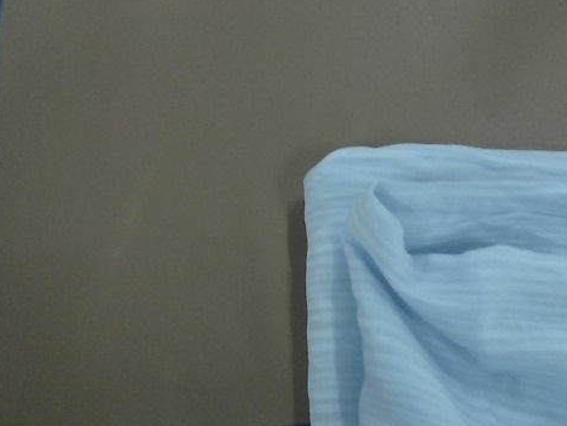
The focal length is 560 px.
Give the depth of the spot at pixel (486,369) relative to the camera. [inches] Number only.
8.2
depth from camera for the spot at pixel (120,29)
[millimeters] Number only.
286
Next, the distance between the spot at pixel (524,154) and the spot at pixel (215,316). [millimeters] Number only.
154
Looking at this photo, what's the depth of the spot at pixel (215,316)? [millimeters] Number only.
233
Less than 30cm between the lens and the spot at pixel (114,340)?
yes
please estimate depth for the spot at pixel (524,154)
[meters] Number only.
0.248
